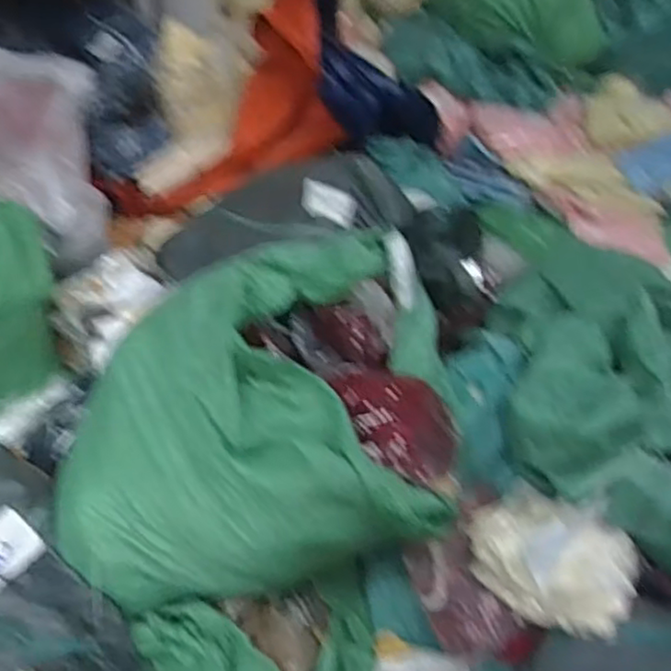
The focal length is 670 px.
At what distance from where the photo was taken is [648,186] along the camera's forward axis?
7.566 feet

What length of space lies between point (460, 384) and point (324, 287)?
38.8 centimetres

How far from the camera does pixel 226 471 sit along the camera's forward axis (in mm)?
1124

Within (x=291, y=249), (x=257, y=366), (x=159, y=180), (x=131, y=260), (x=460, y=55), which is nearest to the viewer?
(x=257, y=366)

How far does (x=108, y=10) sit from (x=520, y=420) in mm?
2198

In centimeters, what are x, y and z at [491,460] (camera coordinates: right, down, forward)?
(31.8, 25.6, 137.6)

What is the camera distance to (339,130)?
214.7 centimetres

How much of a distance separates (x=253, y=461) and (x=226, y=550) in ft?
0.555

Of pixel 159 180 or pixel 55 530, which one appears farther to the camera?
pixel 159 180

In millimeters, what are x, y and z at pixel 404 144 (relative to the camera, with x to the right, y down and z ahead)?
(233, -640, 2262)

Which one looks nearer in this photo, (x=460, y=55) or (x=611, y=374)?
(x=611, y=374)

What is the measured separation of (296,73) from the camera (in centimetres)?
211.6

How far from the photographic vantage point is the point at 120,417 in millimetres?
1242

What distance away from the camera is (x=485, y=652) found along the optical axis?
1.226m

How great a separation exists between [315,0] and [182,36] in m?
0.688

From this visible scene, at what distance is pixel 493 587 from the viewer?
1270 millimetres

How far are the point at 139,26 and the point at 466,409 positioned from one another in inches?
78.07

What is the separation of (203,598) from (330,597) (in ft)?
0.784

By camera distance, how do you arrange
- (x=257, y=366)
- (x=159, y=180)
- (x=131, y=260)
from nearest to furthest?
(x=257, y=366)
(x=131, y=260)
(x=159, y=180)

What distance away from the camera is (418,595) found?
4.305 feet

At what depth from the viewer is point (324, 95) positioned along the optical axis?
210.6cm

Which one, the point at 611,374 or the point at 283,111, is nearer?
the point at 611,374

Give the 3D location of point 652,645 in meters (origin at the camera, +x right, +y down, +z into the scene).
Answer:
(0.550, 0.539, 1.170)
